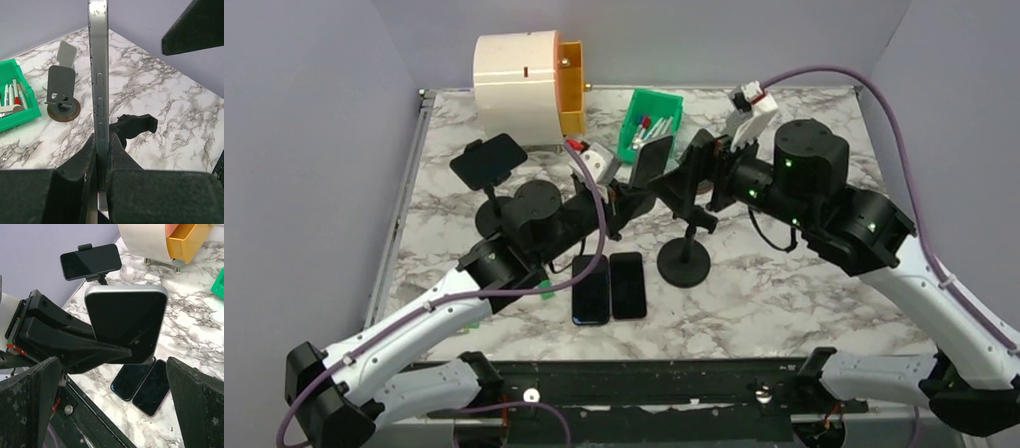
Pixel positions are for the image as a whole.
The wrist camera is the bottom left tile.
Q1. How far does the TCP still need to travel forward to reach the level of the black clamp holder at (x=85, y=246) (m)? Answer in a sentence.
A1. The along-axis distance from the fingertips to the black clamp holder at (x=85, y=246) works out to 0.386 meters.

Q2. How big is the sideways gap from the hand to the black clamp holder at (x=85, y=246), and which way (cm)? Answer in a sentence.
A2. For the fingers to line up with the black clamp holder at (x=85, y=246), the hand should shift 7.8 centimeters to the left.

